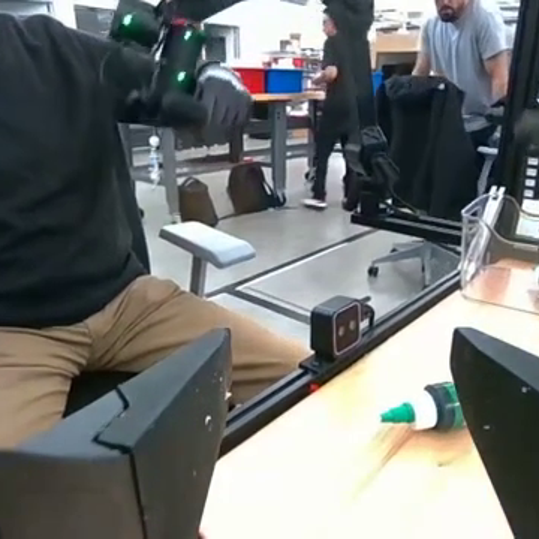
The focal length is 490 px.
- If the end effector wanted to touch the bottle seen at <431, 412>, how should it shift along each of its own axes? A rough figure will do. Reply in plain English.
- Seen from the gripper's frame, the fingertips reach the bottle seen at <431, 412> by moving 0.08 meters right, 0.16 meters down and 0.19 meters forward.
